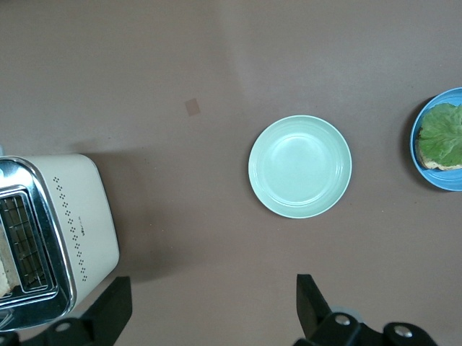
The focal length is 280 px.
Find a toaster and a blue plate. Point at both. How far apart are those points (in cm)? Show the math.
Toaster: at (60, 249), depth ≈ 39.0 cm
Blue plate: at (448, 180), depth ≈ 54.7 cm
Difference across the image ≈ 67.5 cm
Depth difference = 54.7 - 39.0 = 15.7 cm
Total distance = √(difference across the image² + depth difference²) = √(67.5² + 15.7²) = 69.3 cm
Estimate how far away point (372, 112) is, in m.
0.547
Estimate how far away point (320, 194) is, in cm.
55.5
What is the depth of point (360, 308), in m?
0.587
